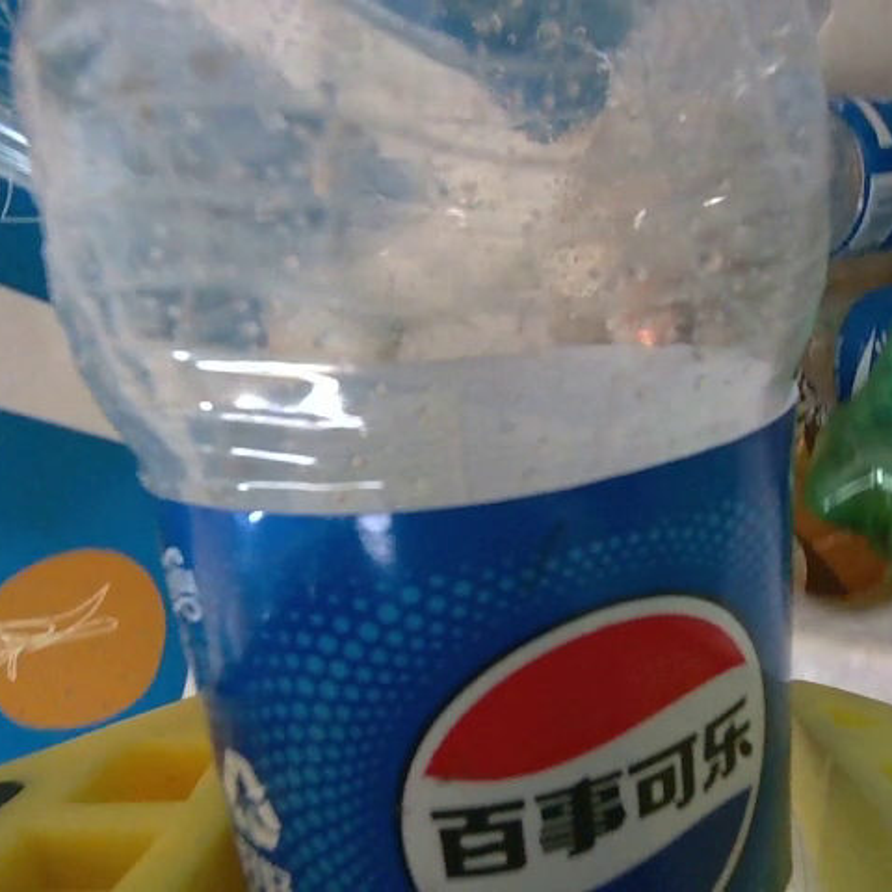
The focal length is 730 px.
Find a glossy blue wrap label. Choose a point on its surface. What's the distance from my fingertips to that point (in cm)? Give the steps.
Where the fingertips would meet: at (558, 707), depth ~ 9.4 cm
Glossy blue wrap label: at (517, 695), depth ~ 4.9 cm
Forward = object depth - fingertip depth = 4.9 - 9.4 = -4.5 cm
Right of the fingertips ~ -0.3 cm
Down from the fingertips ~ -1.7 cm
Distance = sqrt(forward**2 + right**2 + down**2) = sqrt((-4.5)**2 + (-0.3)**2 + (-1.7)**2) = 4.8 cm
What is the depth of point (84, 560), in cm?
68.3
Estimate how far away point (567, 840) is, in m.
0.052
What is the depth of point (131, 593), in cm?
71.0
